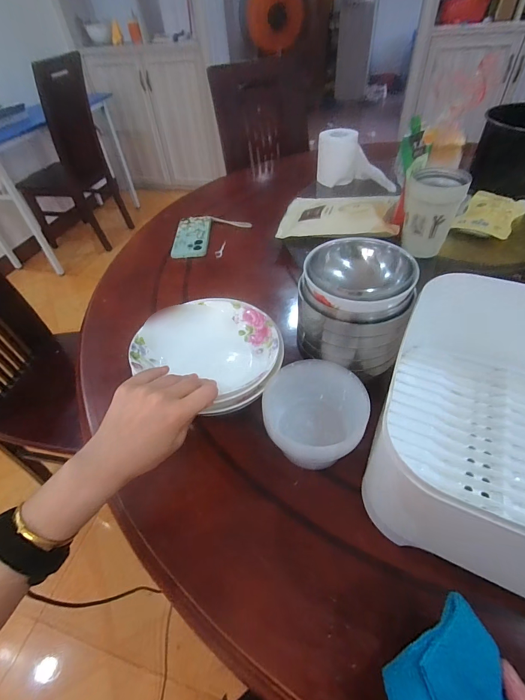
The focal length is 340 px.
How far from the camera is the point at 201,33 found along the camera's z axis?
205.8 cm

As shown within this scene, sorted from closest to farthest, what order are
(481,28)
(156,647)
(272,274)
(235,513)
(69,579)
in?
(235,513), (272,274), (156,647), (69,579), (481,28)

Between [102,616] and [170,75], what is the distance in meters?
2.850

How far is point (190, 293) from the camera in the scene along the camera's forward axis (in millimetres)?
662

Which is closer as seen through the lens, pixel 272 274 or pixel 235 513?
pixel 235 513

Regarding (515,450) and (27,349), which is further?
(27,349)

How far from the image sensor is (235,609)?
31.4 centimetres

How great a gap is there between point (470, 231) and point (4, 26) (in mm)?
2427

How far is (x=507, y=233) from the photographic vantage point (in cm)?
64.3

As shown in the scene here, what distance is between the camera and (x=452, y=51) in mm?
1752

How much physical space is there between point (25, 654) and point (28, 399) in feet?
2.177

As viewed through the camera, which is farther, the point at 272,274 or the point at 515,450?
the point at 272,274

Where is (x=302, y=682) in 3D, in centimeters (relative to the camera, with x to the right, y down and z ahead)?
(3.4, 27.7, 28.2)

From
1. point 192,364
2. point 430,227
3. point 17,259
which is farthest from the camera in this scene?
point 17,259

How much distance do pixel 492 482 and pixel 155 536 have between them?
0.366m

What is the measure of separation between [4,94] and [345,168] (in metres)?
2.016

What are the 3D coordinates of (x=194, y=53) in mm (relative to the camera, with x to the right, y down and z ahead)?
(-435, -1895, 2159)

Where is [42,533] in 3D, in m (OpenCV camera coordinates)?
(-0.180, 0.151, 0.277)

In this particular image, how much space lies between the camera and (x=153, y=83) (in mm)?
2257

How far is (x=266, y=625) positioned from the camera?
305 millimetres

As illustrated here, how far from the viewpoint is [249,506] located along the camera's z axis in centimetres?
37.5

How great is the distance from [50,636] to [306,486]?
100.7 centimetres

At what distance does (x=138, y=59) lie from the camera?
2170 mm
